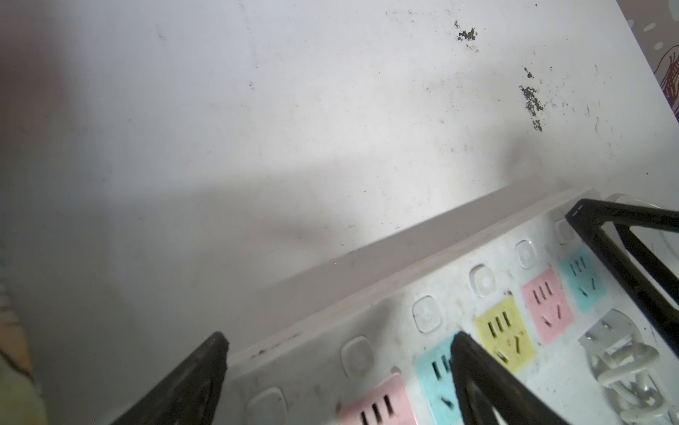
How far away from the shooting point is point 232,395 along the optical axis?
9.2 centimetres

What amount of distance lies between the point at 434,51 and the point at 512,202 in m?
0.138

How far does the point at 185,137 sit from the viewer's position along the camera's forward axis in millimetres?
131

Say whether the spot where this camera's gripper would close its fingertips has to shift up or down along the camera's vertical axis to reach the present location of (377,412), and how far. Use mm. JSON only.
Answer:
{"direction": "down", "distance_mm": 36}

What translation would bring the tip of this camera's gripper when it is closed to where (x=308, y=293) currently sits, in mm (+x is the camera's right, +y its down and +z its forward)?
(-15, -8, 34)

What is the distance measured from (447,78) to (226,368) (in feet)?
0.799

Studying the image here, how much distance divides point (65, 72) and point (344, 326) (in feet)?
0.610

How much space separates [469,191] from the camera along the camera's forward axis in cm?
18.3

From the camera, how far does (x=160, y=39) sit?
0.462 ft

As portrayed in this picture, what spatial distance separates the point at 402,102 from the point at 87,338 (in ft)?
0.716

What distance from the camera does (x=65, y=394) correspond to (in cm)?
9.8

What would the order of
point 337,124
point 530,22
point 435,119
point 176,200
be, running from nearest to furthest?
point 176,200
point 337,124
point 435,119
point 530,22

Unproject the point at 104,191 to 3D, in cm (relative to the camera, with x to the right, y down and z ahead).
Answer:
(-11.2, -0.7, 11.4)

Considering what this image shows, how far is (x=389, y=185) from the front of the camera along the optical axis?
0.161 meters

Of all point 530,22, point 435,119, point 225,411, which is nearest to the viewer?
point 225,411

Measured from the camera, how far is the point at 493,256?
0.145 metres

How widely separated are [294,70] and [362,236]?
0.114 m

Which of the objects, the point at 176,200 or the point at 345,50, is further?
the point at 345,50

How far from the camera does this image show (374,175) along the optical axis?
0.524 feet

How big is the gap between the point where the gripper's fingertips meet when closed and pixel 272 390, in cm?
3.2

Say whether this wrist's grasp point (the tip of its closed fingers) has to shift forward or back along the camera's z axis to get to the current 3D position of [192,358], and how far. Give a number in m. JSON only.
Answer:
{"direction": "back", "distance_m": 0.017}

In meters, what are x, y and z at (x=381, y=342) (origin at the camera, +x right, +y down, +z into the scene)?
(0.021, 0.061, 0.115)

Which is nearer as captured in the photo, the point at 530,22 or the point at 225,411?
the point at 225,411

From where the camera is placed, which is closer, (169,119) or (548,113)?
(169,119)

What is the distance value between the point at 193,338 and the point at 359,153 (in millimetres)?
132

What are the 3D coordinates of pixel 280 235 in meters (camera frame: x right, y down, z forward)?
(-0.031, 0.014, 0.130)

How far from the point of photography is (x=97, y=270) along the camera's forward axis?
0.105m
